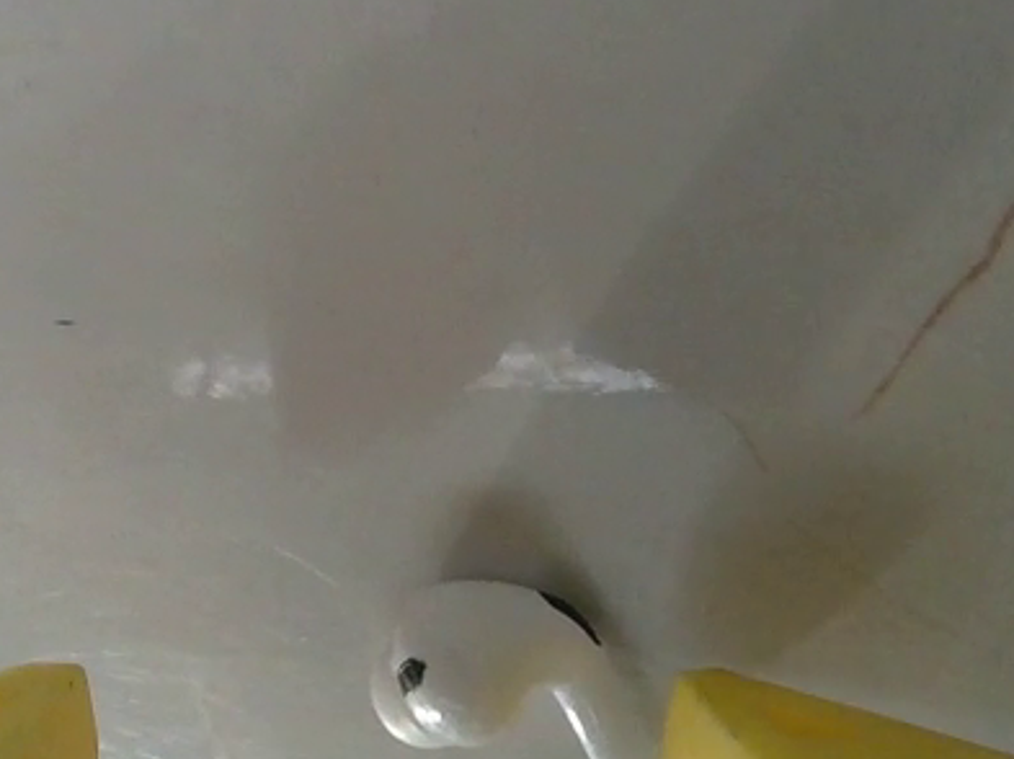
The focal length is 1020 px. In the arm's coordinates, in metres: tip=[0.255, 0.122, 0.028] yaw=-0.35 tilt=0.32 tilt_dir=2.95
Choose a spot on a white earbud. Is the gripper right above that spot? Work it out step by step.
White earbud: at (476, 646)
Where the gripper would land: (398, 663)
Offset right in the picture ≈ 0.007 m
Offset up in the picture ≈ 0.004 m
Picture right, in the arm's axes = (cos(yaw), sin(yaw)) = (cos(-0.35), sin(-0.35)) = (0.939, -0.343)
Picture up, in the arm's axes = (-sin(yaw), cos(yaw)) = (0.343, 0.939)
Move = offset right × picture right + offset up × picture up = 0.007 × (0.939, -0.343) + 0.004 × (0.343, 0.939) = (0.008, 0.001) m
New position = tip + move = (0.255, 0.122) + (0.008, 0.001) = (0.263, 0.123) m
Length of the move = √(0.008² + 0.001²) = 0.008 m
Lined up (within 0.02 m)? 0.008 < 0.02, so yes
